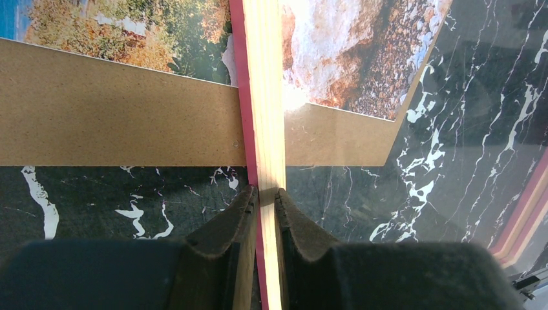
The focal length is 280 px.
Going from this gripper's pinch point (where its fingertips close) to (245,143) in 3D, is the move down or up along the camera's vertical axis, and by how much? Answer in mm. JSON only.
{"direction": "up", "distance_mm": 25}

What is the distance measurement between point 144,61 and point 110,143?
41 mm

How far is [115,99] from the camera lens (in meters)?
0.119

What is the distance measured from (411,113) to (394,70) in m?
0.042

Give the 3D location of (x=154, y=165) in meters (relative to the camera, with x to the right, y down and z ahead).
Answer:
(-0.057, 0.004, 0.140)

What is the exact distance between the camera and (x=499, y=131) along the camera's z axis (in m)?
0.241

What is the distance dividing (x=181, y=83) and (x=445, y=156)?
21.4 cm

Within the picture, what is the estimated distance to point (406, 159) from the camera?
213 mm

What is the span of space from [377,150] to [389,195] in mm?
54

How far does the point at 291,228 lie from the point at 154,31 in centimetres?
9.5

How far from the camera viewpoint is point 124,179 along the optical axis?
13.9 centimetres

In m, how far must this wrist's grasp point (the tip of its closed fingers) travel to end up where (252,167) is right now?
0.014

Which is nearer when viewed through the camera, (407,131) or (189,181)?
(189,181)

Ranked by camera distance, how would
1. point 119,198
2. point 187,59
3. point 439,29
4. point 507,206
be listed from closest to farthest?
point 187,59, point 119,198, point 439,29, point 507,206

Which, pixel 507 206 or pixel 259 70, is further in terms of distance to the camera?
pixel 507 206

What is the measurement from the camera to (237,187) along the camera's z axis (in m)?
0.167

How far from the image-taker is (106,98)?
0.118 metres

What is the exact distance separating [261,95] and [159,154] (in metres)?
0.058

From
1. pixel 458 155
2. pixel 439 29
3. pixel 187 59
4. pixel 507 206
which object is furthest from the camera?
pixel 507 206

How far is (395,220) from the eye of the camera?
0.803 ft

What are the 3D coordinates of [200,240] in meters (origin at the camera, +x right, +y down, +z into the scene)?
(-0.019, 0.023, 0.076)

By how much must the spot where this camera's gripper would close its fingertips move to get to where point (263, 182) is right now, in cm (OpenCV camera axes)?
(0.0, -0.4, 0.4)

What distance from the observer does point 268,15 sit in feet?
0.397

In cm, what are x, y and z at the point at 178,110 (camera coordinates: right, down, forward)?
(-4.2, -2.2, 13.1)

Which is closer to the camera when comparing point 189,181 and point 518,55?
point 189,181

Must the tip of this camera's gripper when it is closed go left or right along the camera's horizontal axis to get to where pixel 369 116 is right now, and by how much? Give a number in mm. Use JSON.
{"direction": "right", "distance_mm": 66}

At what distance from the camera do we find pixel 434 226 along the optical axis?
0.900ft
